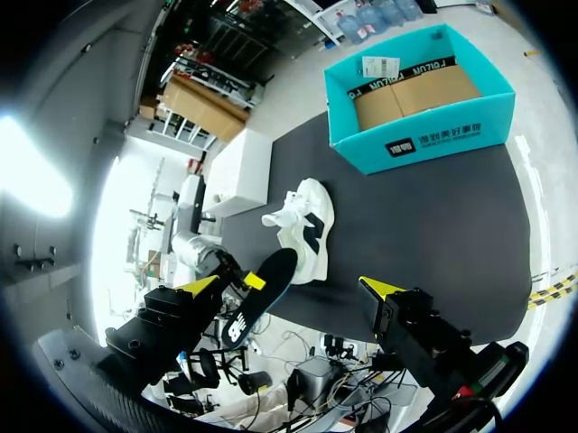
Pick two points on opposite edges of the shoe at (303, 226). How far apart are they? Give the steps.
True span ≈ 23.8 cm
Edge pixels: (287, 192), (326, 272)
Apparent span = √((326 − 287)² + (272 − 192)²) = 89 px
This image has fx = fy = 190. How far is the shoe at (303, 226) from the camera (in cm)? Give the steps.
Distance from the camera = focal length × true span / apparent span = 190 × 23.8 / 89 = 50.8 cm
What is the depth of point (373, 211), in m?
0.421
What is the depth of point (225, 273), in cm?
41.6
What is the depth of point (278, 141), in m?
0.789
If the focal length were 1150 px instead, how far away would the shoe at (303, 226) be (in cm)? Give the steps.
Distance from the camera = focal length × true span / apparent span = 1150 × 23.8 / 89 = 307.5 cm
